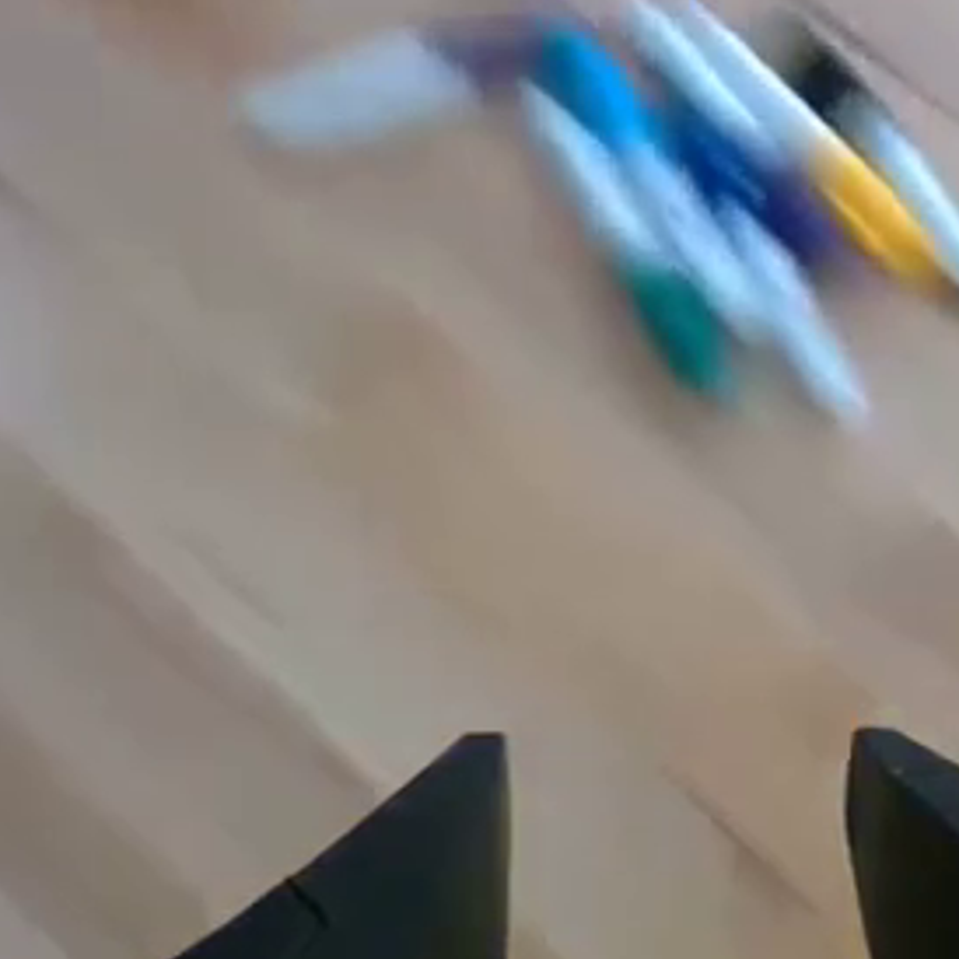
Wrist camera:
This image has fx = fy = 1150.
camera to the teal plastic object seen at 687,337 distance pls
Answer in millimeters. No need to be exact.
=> Maybe 272mm.
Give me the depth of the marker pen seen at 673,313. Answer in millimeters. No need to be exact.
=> Its depth is about 273mm.
